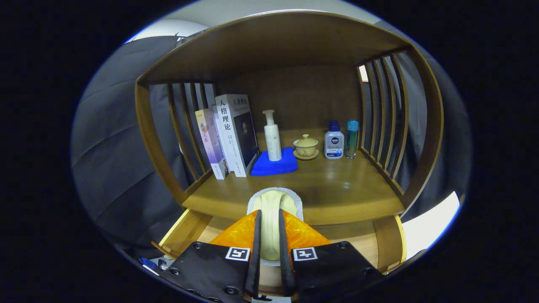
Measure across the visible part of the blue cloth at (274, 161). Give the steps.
True size ~ 12.9 cm
Opposite edges: (253, 166), (295, 158)
Apparent size = sqrt((295 - 253)**2 + (166 - 158)**2) = 43 px
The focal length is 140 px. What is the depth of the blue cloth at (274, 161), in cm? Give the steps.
Depth = focal length * true size / apparent size = 140 * 12.9 / 43 = 42.0 cm
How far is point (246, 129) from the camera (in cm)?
42.5
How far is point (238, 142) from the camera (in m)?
0.362
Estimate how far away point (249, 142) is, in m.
0.435
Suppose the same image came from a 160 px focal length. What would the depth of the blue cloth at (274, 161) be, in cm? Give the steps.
Depth = focal length * true size / apparent size = 160 * 12.9 / 43 = 48.0 cm
